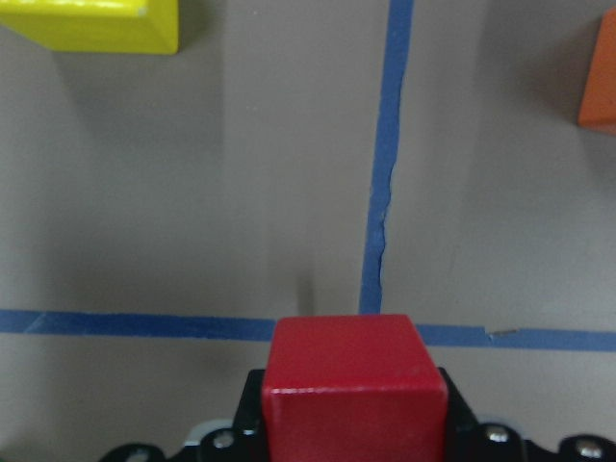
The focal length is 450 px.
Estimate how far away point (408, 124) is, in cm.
18.6
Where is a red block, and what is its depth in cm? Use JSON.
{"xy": [356, 389], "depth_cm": 12.0}
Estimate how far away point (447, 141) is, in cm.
18.9
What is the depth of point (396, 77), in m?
0.183
